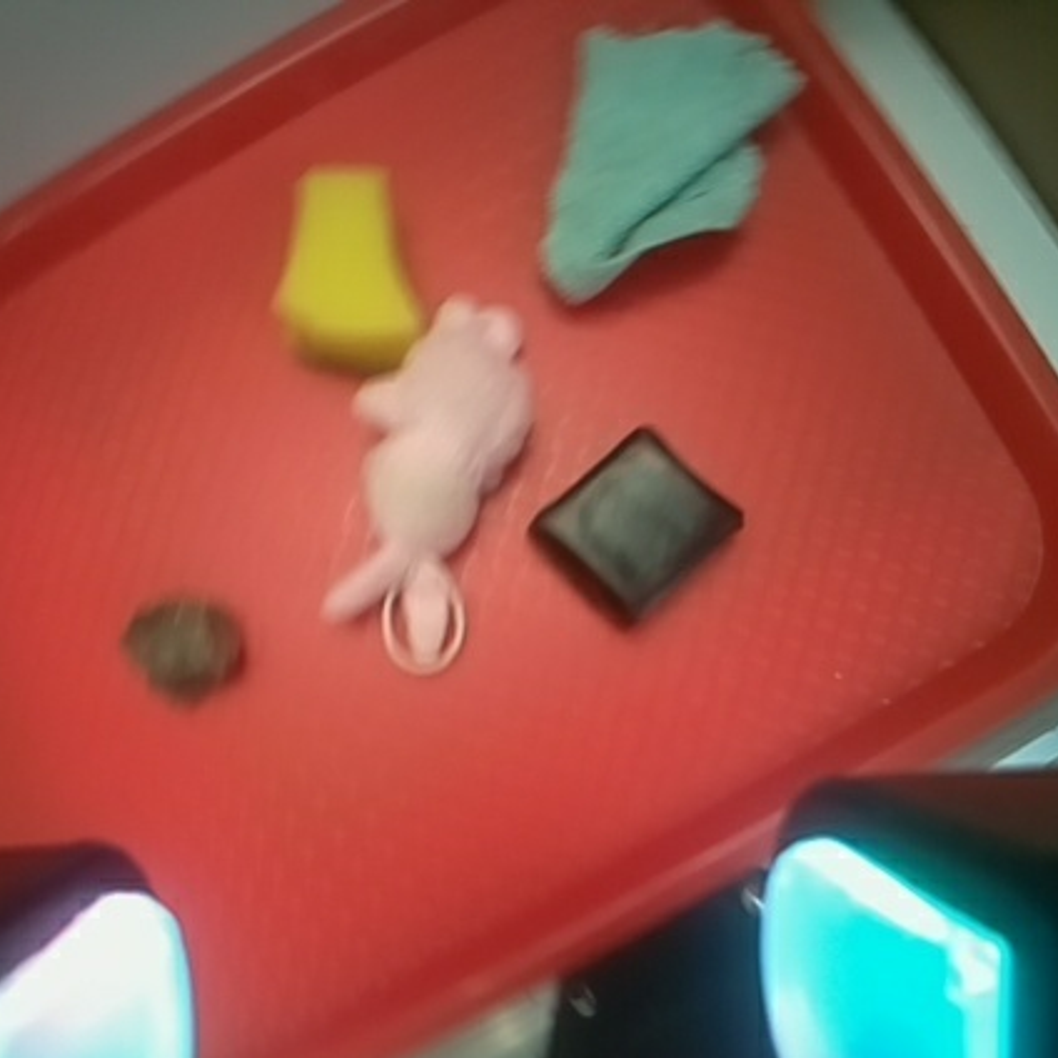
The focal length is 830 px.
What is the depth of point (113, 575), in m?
0.268
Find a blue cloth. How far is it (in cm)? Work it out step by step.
Position in the image: (662, 150)
Opposite edges: (565, 145), (756, 184)
Apparent span = √((756 - 565)² + (184 - 145)²) = 195 px
Actual span ≈ 6.1 cm
Distance from the camera = focal length · actual span / apparent span = 830 · 6.1 / 195 = 26.0 cm
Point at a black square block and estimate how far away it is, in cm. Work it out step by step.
Position in the image: (637, 522)
Opposite edges: (574, 583), (689, 472)
Apparent span = √((689 - 574)² + (583 - 472)²) = 160 px
Actual span ≈ 4.6 cm
Distance from the camera = focal length · actual span / apparent span = 830 · 4.6 / 160 = 23.9 cm
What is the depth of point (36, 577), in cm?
27.0
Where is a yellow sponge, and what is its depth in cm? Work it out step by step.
Position in the image: (348, 265)
Opposite edges: (313, 171), (367, 376)
Apparent span = √((367 - 313)² + (376 - 171)²) = 212 px
Actual span ≈ 6.1 cm
Distance from the camera = focal length · actual span / apparent span = 830 · 6.1 / 212 = 23.9 cm
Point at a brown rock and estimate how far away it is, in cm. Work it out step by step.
Position in the image: (188, 645)
Opposite edges: (140, 671), (237, 618)
Apparent span = √((237 - 140)² + (671 - 618)²) = 111 px
Actual span ≈ 3.2 cm
Distance from the camera = focal length · actual span / apparent span = 830 · 3.2 / 111 = 23.9 cm
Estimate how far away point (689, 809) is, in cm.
25.4
